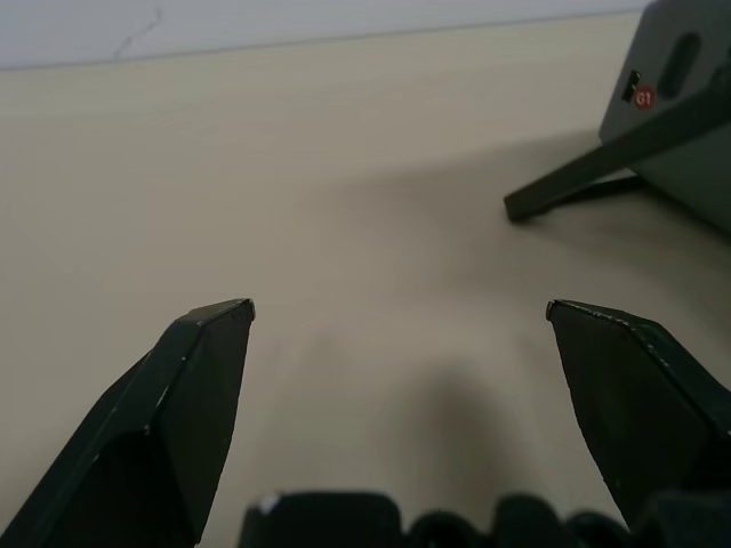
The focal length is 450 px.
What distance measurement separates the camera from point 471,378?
0.413 feet

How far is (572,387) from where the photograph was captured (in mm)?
91

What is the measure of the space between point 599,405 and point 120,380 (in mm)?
79

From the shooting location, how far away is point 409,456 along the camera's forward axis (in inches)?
4.34

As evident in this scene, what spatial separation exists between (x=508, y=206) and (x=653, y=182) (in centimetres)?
6.6

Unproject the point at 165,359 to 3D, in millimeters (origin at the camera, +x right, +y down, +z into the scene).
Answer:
(-30, 12, 66)

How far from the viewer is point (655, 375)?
0.218ft

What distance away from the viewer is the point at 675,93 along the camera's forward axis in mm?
167

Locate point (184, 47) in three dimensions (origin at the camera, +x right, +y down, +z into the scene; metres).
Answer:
(-0.146, -0.185, 0.360)

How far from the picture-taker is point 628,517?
7.1cm

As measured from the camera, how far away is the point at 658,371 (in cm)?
6.6

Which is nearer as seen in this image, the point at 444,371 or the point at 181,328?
the point at 181,328

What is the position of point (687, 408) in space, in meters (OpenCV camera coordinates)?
(0.044, 0.018, 0.060)

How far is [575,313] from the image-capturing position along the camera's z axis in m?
0.09

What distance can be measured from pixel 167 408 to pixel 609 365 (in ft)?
0.23

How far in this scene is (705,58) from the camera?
15.4cm

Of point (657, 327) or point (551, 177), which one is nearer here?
point (657, 327)

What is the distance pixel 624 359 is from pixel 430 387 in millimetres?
59

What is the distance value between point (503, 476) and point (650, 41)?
172mm

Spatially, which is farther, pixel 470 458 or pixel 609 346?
pixel 470 458

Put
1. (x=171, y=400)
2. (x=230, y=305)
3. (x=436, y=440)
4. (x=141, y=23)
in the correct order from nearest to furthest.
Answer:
(x=171, y=400)
(x=230, y=305)
(x=436, y=440)
(x=141, y=23)

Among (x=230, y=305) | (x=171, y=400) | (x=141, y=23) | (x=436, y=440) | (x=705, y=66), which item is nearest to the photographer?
(x=171, y=400)

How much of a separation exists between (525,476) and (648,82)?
0.16m
